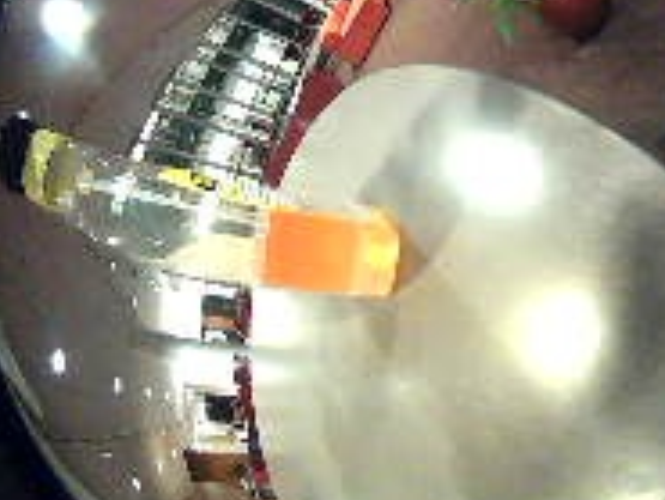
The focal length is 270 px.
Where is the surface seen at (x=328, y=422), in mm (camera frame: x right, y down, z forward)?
(-14, 131, 204)

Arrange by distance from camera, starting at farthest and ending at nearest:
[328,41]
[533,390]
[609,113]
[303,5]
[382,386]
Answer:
[303,5] > [328,41] > [609,113] > [382,386] > [533,390]

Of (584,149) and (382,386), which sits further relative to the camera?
(382,386)

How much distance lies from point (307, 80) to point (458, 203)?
73.9 centimetres

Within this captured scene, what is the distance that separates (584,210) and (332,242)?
0.296ft

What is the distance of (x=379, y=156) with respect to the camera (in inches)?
6.48

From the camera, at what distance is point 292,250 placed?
0.359 ft

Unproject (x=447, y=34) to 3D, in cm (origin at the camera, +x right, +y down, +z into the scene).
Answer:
(66.3, -151.7, 142.1)

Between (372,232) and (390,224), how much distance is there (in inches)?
0.62

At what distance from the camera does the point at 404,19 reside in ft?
7.457

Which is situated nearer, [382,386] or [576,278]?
[576,278]

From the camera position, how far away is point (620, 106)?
1.354 ft

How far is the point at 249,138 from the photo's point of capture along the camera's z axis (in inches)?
176.19

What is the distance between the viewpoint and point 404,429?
114 mm

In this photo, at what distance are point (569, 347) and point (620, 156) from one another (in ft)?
0.168

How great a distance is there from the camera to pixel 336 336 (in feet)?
0.636

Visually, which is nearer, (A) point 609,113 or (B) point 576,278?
(B) point 576,278

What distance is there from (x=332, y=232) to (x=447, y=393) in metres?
0.075

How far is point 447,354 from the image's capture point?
0.092 m

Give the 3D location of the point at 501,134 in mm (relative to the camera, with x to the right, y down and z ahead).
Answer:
(55, -39, 74)

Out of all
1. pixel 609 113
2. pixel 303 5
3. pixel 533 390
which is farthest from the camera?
pixel 303 5

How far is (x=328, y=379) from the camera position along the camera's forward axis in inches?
8.05
